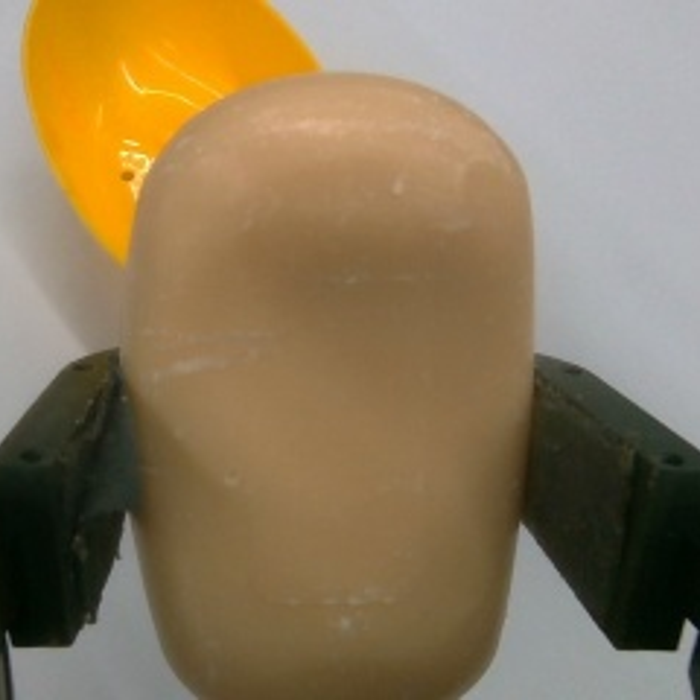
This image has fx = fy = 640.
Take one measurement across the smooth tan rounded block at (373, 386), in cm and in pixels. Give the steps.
Actual span ≈ 5.3 cm
Edges: (129, 386), (529, 386)
Apparent span = 529 - 129 = 400 px
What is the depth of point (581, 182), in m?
0.23
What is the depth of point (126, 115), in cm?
19.3
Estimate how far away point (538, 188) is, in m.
0.23
